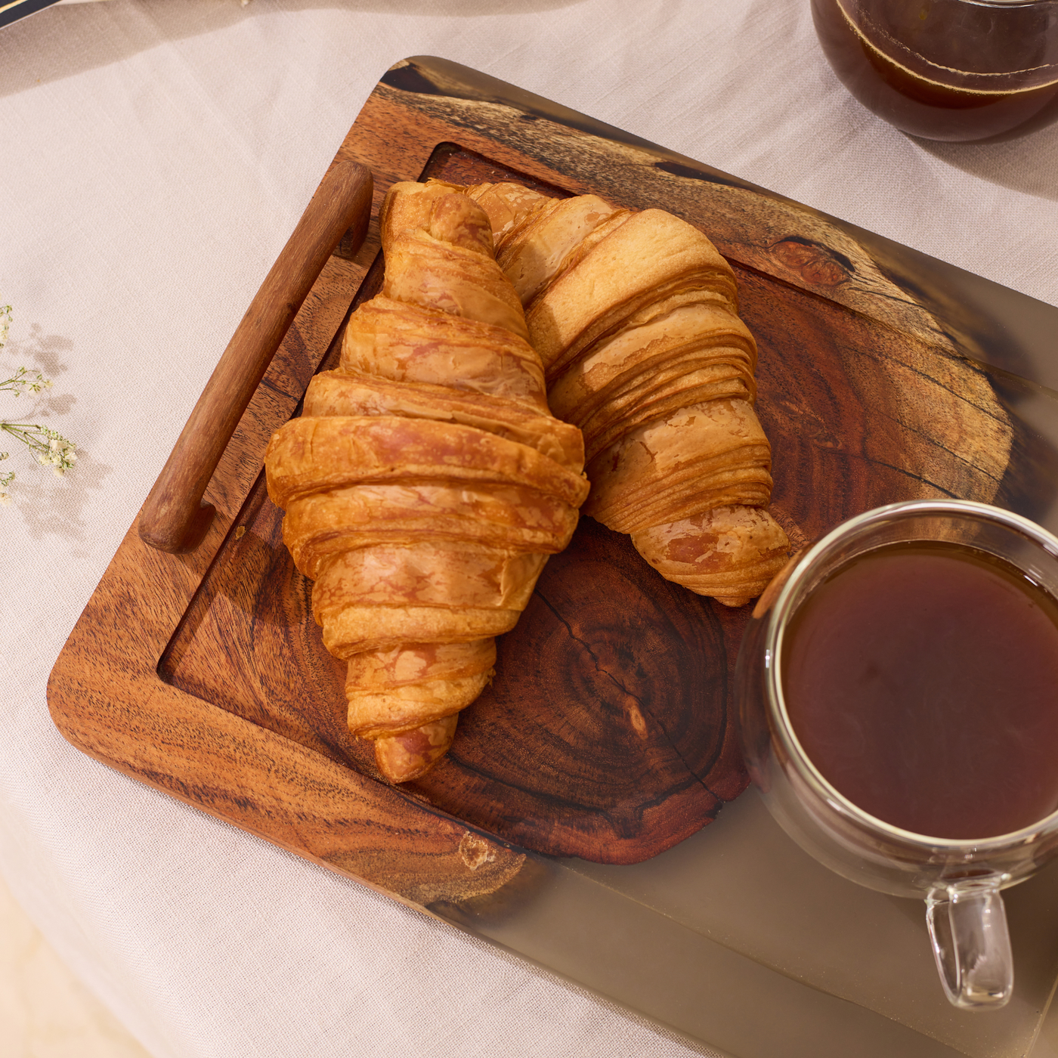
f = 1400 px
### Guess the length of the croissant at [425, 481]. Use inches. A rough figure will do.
The longest side of the croissant at [425, 481] is approximately 6 in.

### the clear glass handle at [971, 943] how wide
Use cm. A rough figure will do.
From the image, the width of the clear glass handle at [971, 943] is estimated at 2 cm.

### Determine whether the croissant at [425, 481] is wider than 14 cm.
no

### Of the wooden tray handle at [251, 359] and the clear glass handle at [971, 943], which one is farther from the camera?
Looking at the clear glass handle at [971, 943] and the wooden tray handle at [251, 359], the one further back is the wooden tray handle.

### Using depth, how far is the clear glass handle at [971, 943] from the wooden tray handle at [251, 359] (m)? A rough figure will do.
The distance from the clear glass handle at [971, 943] to the wooden tray handle at [251, 359] is 0.24 m.

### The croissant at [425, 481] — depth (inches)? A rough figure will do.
In this image, the depth of the croissant at [425, 481] is roughly 14 in.

